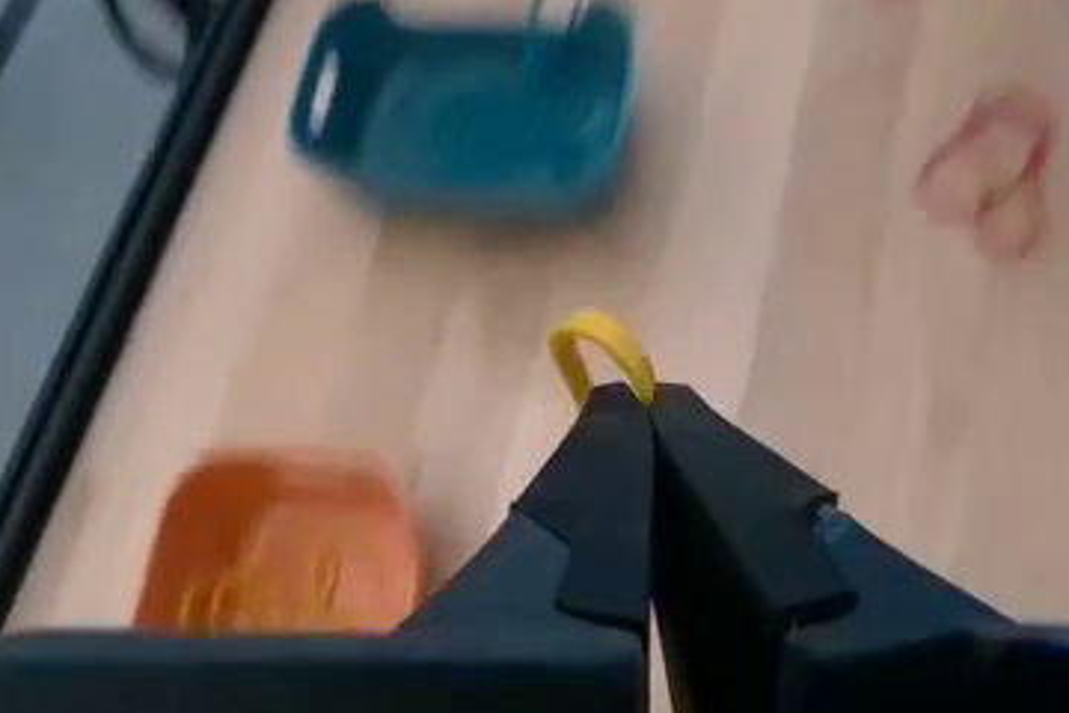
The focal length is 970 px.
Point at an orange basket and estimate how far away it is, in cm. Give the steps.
Pixel: (286, 557)
Opposite edges: (154, 545), (415, 540)
Size in the image = sqrt((415 - 154)^2 + (545 - 540)^2) = 261 px
True size: about 10.3 cm
Depth = focal length * true size / size in the image = 970 * 10.3 / 261 = 38.3 cm
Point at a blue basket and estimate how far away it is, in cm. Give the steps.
Pixel: (464, 117)
Opposite edges: (292, 107), (628, 112)
Size in the image = sqrt((628 - 292)^2 + (112 - 107)^2) = 336 px
True size: about 15.7 cm
Depth = focal length * true size / size in the image = 970 * 15.7 / 336 = 45.3 cm
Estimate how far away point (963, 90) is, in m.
0.455
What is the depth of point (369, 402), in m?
0.445
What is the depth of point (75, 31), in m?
1.795
